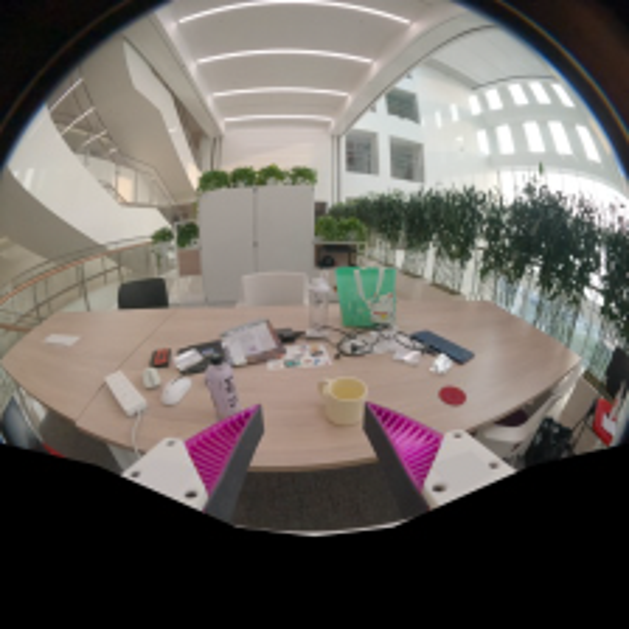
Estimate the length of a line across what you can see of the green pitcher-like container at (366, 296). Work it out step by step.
Actual size ≈ 23.4 cm
Opposite edges: (341, 297), (394, 297)
Size in the image = 394 - 341 = 53 px
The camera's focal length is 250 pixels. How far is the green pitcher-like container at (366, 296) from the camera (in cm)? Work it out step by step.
Distance from the camera = focal length × actual size / size in the image = 250 × 23.4 / 53 = 110.4 cm
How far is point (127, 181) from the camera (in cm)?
333.8
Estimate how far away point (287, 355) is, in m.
0.854
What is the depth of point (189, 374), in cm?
69.6
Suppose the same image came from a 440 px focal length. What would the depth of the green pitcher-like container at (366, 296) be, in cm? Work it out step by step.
Distance from the camera = focal length × actual size / size in the image = 440 × 23.4 / 53 = 194.3 cm
